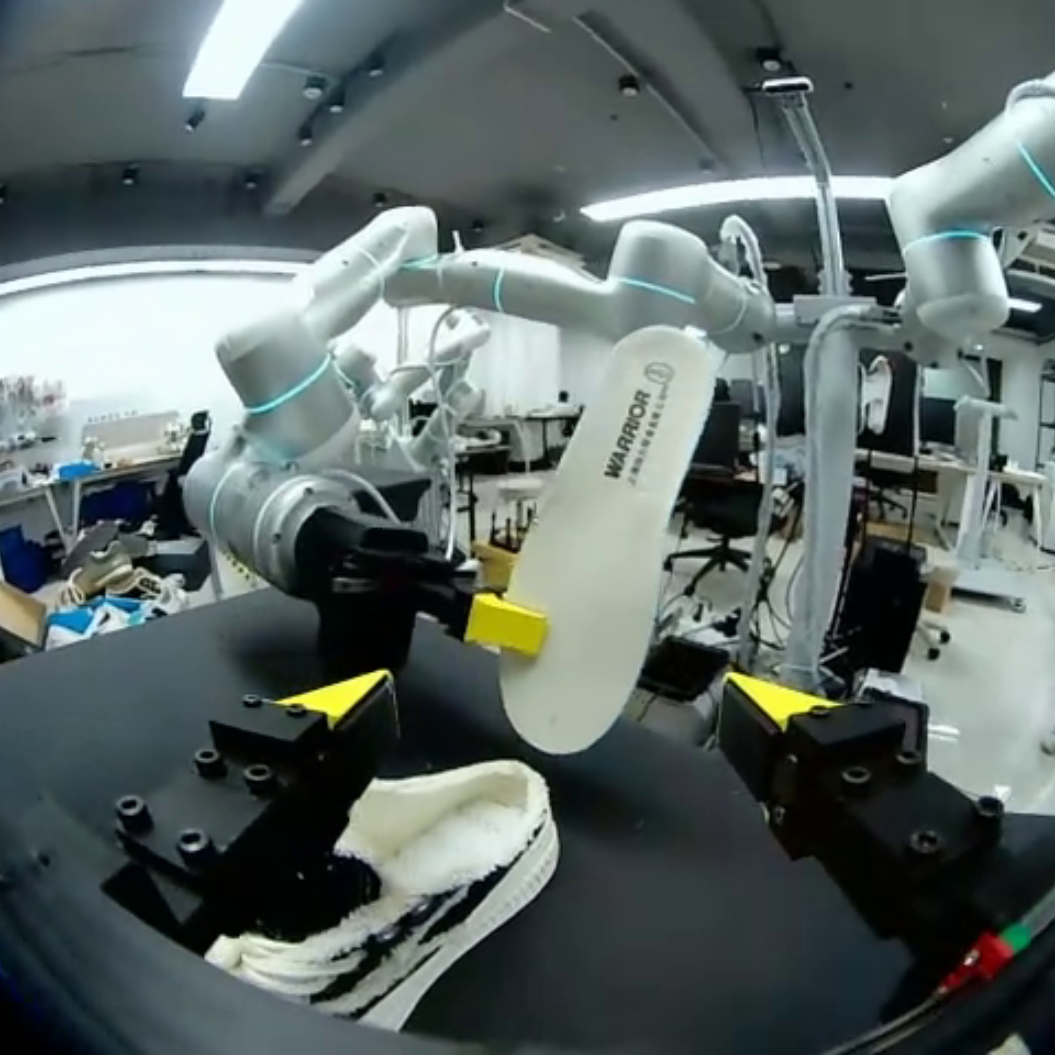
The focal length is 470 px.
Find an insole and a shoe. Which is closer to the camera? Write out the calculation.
Insole: at (587, 570), depth ≈ 24.2 cm
Shoe: at (460, 847), depth ≈ 21.0 cm
Compare the depths: 21.0 < 24.2
Answer: shoe
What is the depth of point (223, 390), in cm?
346.4
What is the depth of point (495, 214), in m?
4.42
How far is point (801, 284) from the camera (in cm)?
436.4
